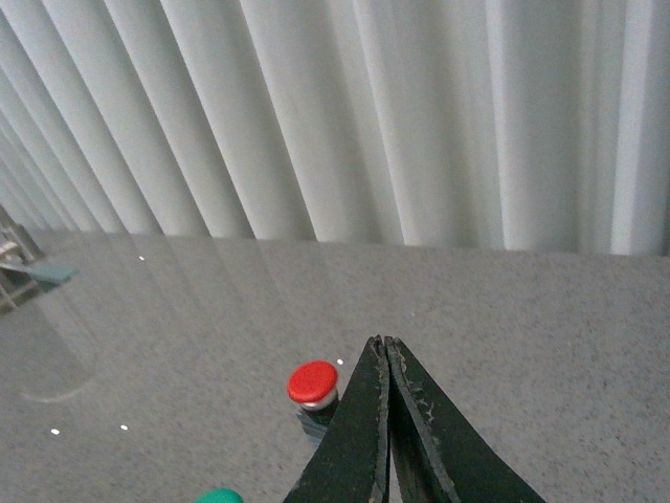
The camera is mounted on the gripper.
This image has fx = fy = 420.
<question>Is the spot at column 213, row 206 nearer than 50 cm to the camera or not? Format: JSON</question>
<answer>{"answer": false}</answer>
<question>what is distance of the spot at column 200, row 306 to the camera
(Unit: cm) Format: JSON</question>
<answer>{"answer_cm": 61.0}</answer>
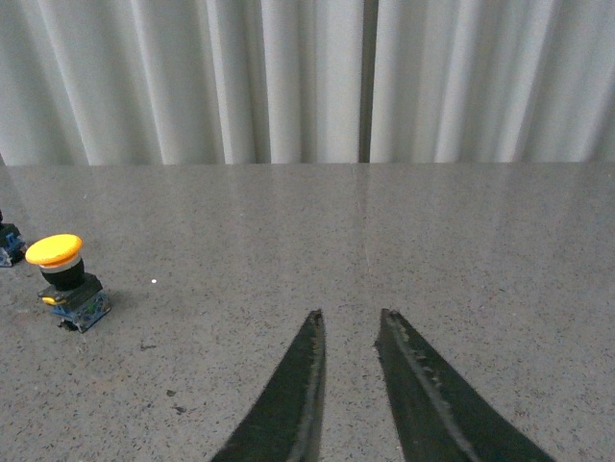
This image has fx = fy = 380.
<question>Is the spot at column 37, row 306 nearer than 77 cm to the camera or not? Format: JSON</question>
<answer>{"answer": true}</answer>
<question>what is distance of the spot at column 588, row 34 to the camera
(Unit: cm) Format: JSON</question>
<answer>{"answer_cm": 59.4}</answer>
